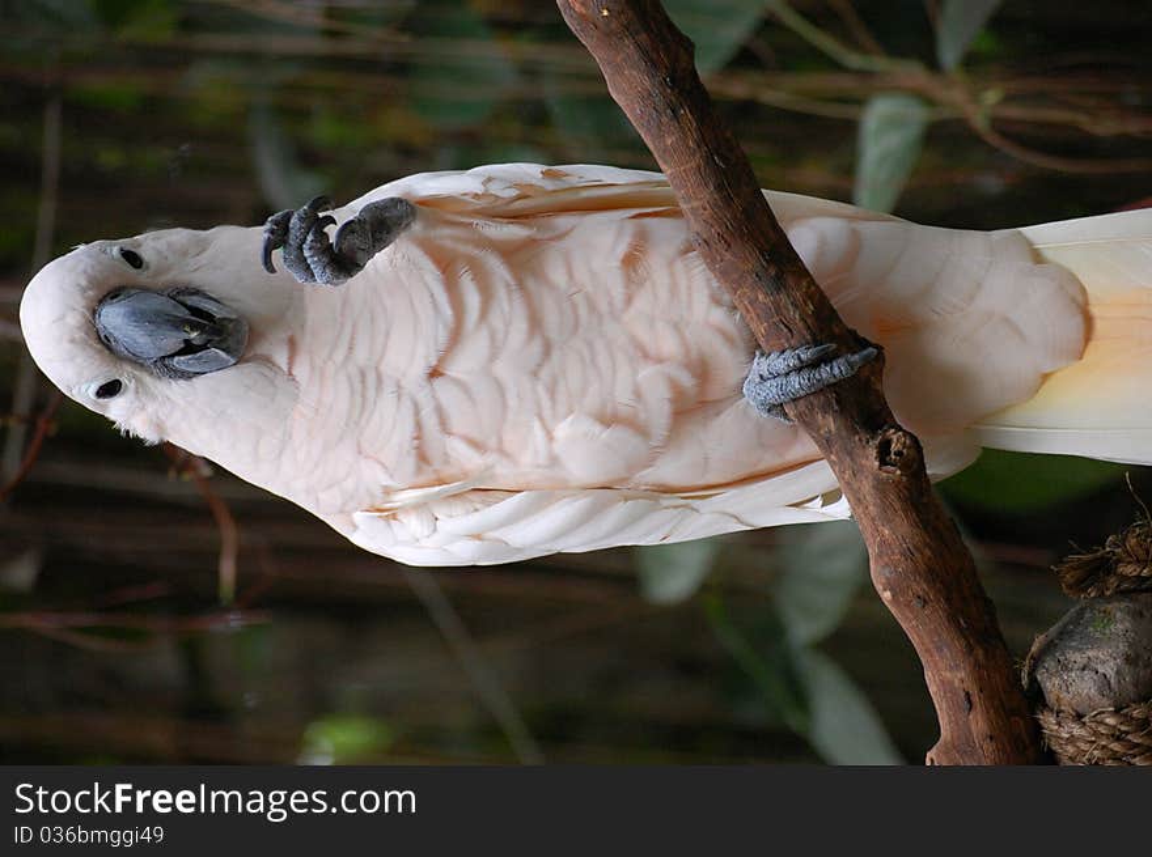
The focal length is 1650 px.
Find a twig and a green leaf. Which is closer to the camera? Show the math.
Twig: pixel (474, 665), depth ≈ 94.3 cm
Green leaf: pixel (1028, 480), depth ≈ 72.6 cm
Compare the depths: 72.6 < 94.3
Closer to the camera: green leaf
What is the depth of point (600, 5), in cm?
44.4
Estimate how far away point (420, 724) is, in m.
0.978
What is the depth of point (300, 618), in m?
0.980
